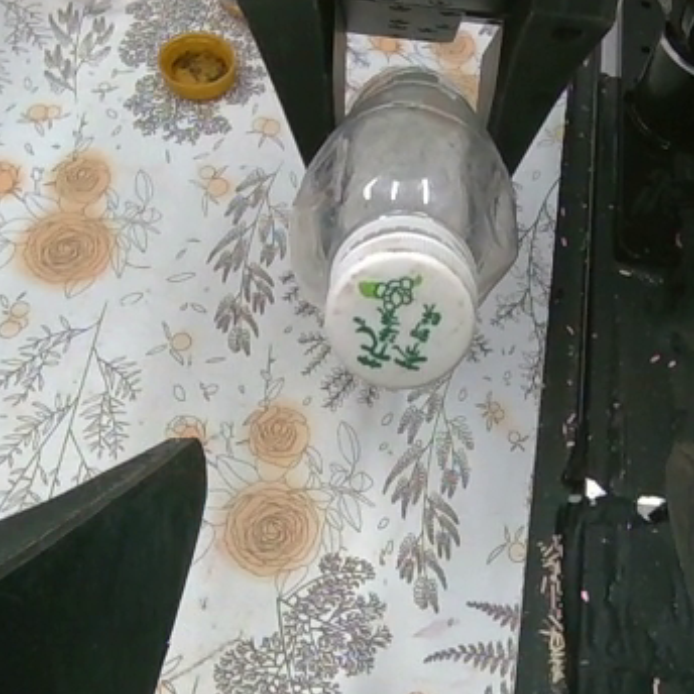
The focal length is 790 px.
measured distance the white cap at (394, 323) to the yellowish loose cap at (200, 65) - 34.5 cm.
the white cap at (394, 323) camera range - 15.3 cm.
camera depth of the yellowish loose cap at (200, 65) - 43.3 cm.
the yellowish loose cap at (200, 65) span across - 4.0 cm.
